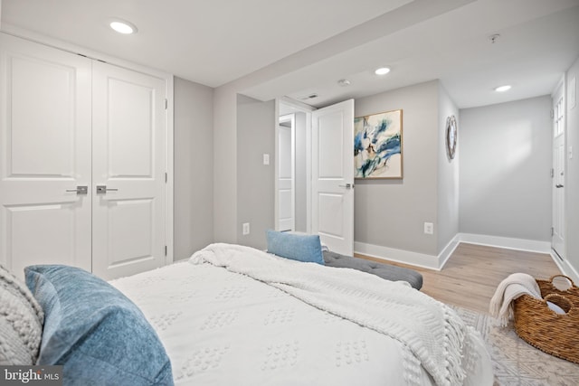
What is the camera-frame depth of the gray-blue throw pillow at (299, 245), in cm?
178.1
